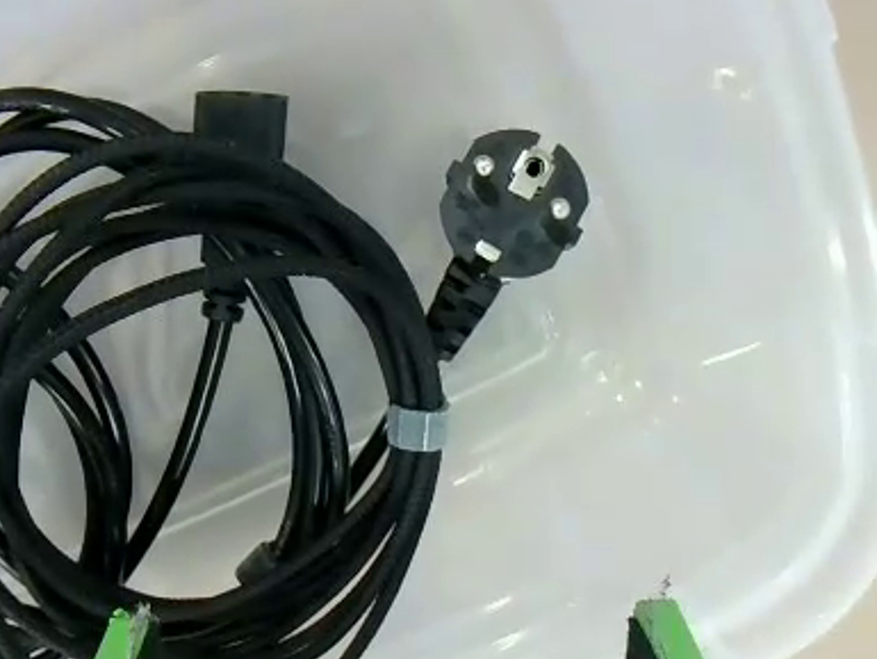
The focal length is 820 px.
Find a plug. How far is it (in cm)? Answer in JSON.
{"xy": [518, 197], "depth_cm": 18.7}
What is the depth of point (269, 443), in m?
0.246
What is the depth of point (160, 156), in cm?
17.6
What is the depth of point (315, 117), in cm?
21.5
